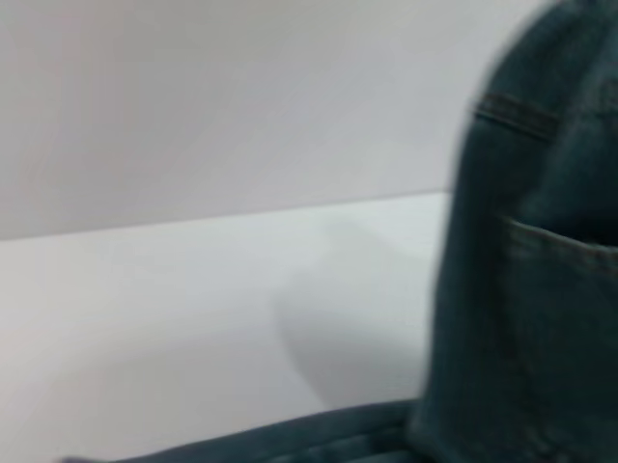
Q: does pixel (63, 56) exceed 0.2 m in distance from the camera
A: Yes.
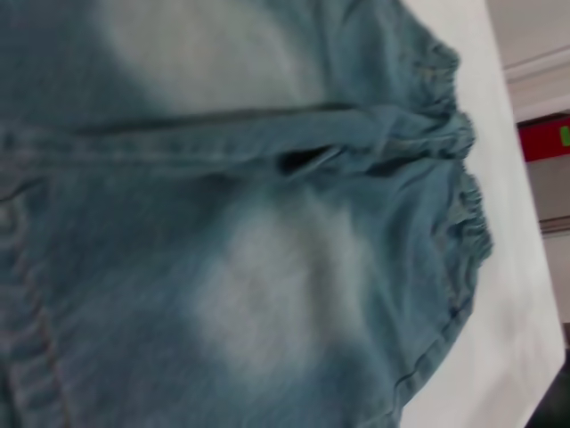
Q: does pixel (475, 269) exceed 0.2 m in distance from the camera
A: Yes.
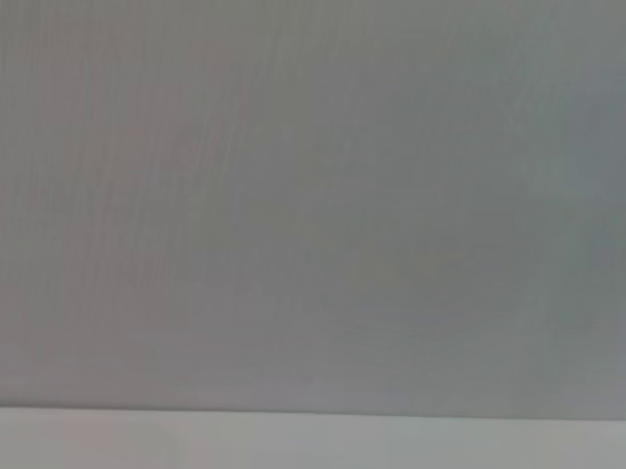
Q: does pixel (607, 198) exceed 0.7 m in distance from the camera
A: No.
